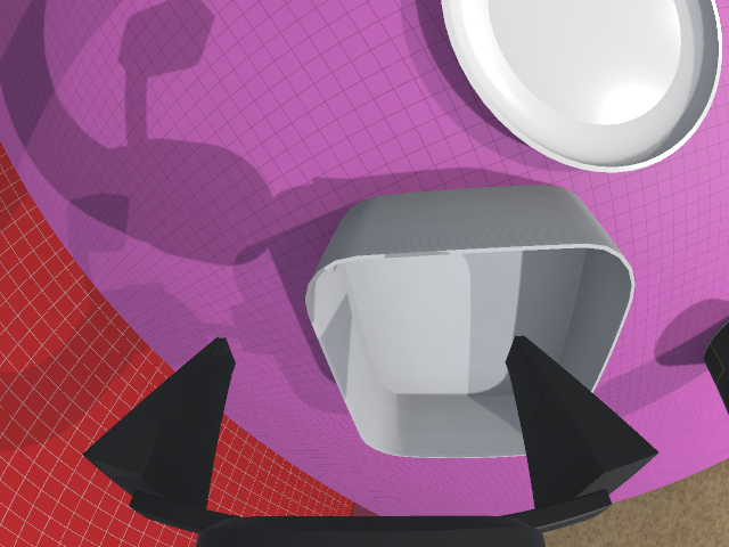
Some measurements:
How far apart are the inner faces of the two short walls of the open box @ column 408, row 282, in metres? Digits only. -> 0.180
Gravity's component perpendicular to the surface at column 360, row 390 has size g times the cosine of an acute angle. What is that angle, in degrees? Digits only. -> 90
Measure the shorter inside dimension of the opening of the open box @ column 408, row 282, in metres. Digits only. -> 0.146
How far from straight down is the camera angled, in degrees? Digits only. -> 38
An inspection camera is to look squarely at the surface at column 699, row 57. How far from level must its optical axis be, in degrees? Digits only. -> 64
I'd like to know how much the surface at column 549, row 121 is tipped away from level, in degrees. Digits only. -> 18
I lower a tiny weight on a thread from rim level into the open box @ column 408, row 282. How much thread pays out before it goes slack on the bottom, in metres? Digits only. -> 0.057
